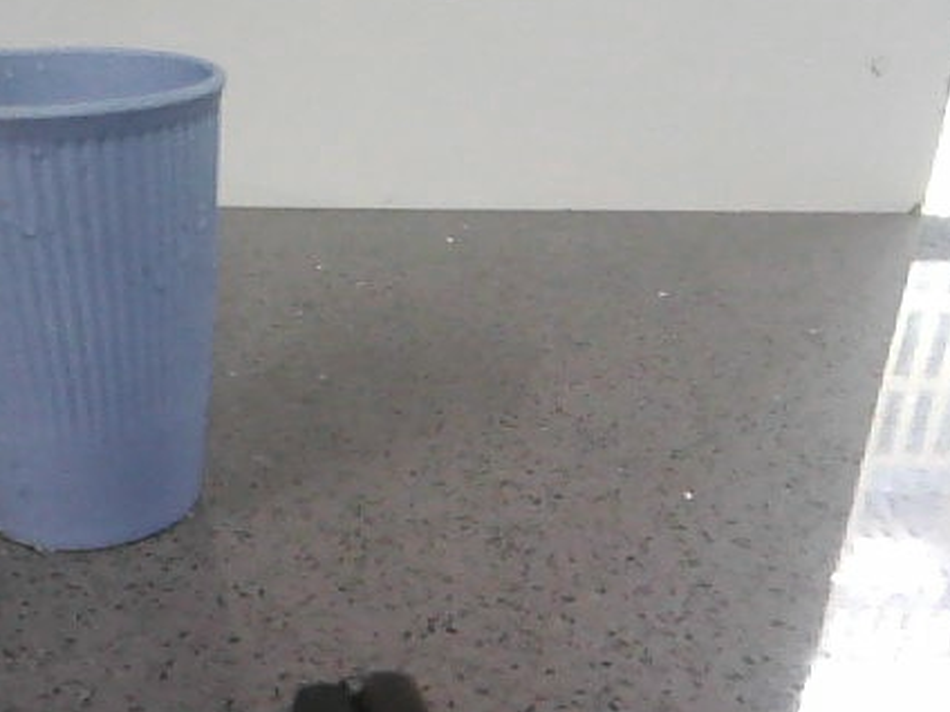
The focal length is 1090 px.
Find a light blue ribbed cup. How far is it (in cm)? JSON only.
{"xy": [50, 285], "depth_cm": 23.1}
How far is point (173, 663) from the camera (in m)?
0.23
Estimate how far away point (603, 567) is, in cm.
26.6
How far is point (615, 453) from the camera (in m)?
0.32
